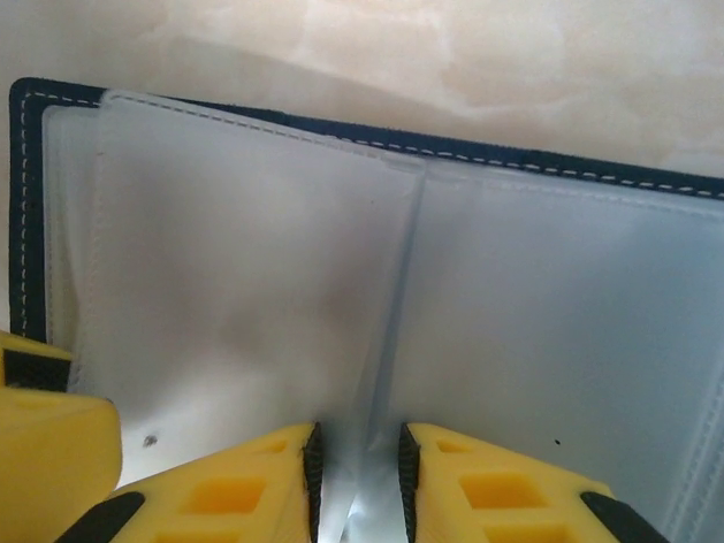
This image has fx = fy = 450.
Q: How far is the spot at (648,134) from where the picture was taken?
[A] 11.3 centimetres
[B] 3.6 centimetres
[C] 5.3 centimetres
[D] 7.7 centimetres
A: D
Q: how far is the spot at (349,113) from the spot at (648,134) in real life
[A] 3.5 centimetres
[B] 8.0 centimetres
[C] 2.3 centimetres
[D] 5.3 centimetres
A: D
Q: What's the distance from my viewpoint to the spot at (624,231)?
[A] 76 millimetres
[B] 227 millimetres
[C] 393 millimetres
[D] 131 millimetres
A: A
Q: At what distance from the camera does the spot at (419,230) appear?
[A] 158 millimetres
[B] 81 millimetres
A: B
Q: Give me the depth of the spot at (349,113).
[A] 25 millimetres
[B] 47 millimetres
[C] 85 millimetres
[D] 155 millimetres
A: C
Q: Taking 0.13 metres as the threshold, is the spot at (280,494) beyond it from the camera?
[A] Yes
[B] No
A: B
